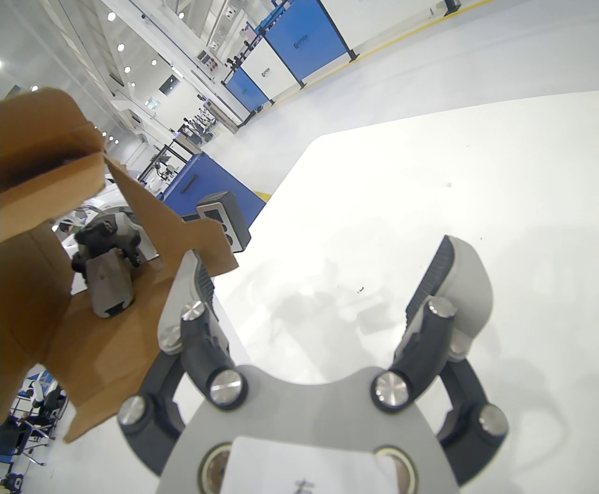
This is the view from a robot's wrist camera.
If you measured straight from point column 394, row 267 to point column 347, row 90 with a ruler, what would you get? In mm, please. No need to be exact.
2877 mm
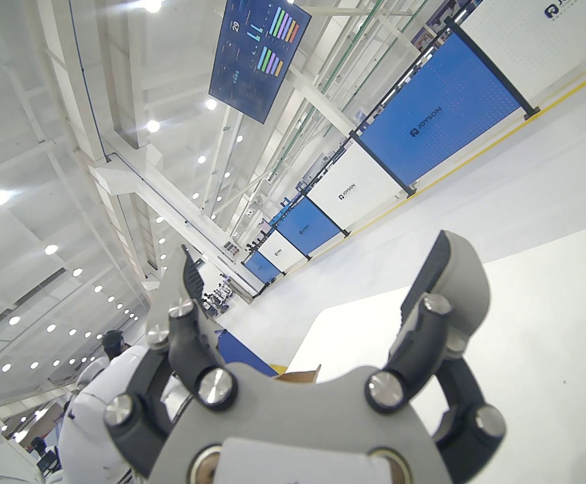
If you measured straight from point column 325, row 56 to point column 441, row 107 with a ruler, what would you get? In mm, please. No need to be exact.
2815 mm
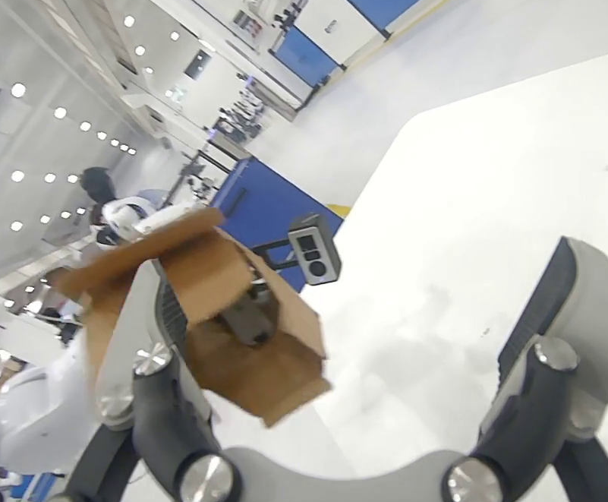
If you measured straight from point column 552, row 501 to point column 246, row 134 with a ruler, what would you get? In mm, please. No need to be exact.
6237 mm
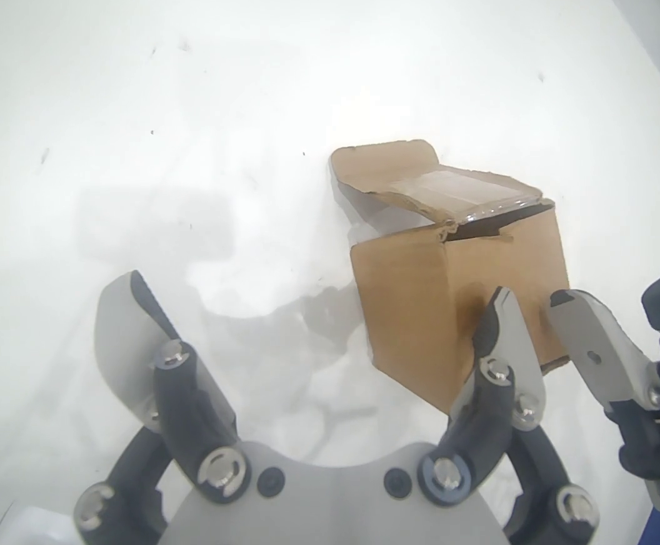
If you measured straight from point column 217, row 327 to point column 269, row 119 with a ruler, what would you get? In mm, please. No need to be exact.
121 mm
